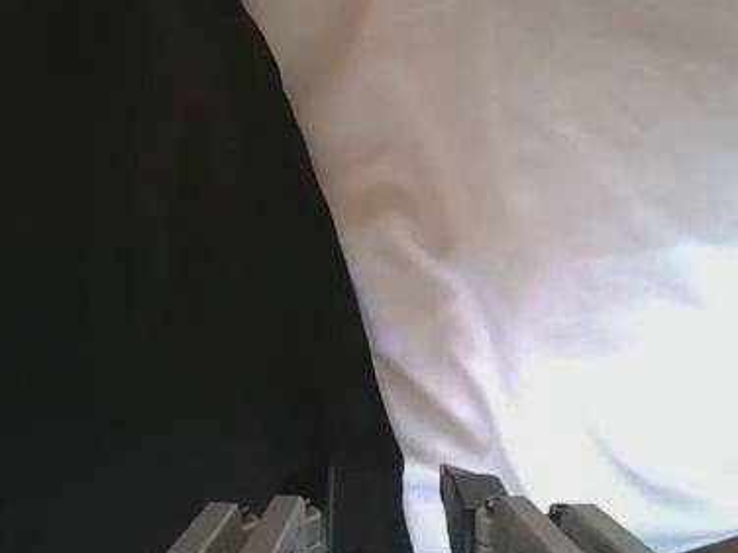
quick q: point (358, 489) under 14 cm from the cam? no
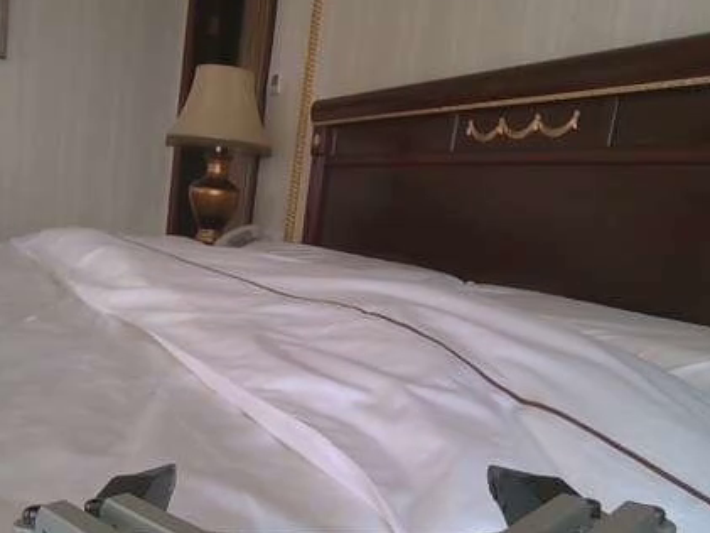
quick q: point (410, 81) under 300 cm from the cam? yes
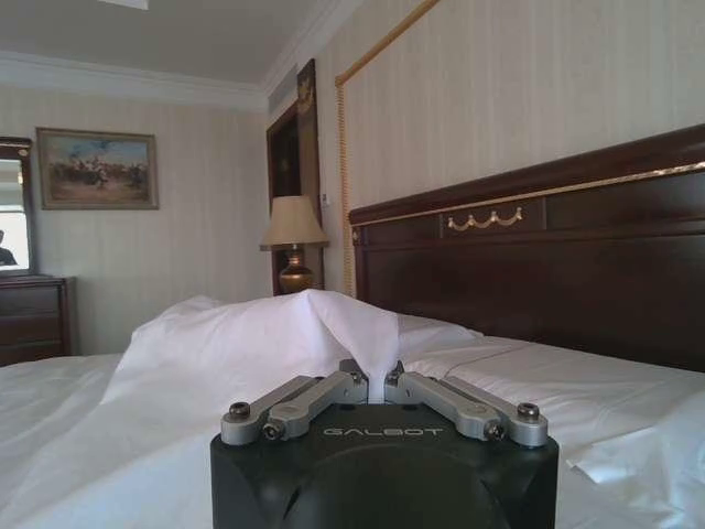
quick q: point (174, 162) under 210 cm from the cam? no
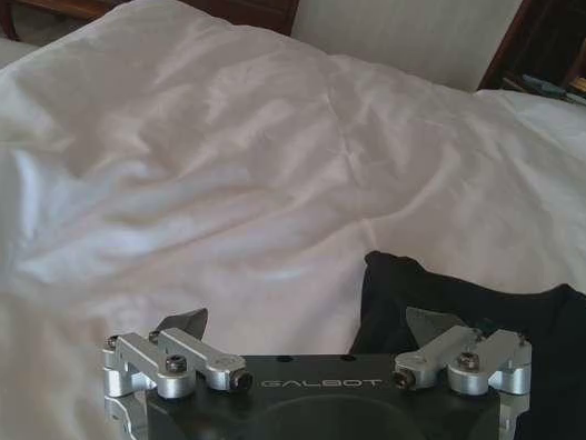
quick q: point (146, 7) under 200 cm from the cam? yes
